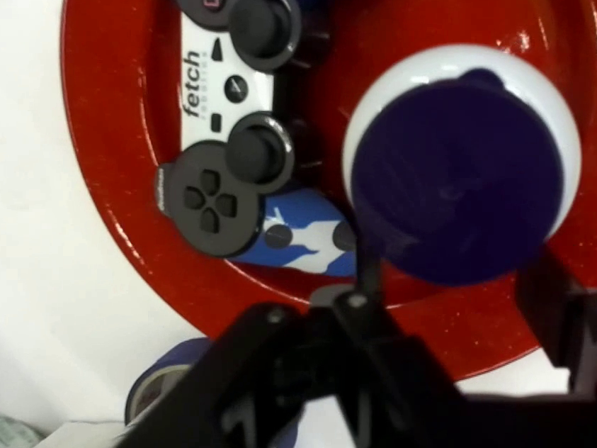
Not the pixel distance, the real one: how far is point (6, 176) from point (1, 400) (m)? 0.145 meters.
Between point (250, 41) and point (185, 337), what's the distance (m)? 0.168 meters.
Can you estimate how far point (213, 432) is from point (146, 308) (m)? 0.221 meters.
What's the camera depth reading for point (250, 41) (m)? 0.193 meters.
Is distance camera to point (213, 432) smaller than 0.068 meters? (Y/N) N.
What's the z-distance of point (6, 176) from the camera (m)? 0.305 meters.
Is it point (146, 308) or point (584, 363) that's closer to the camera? Point (584, 363).
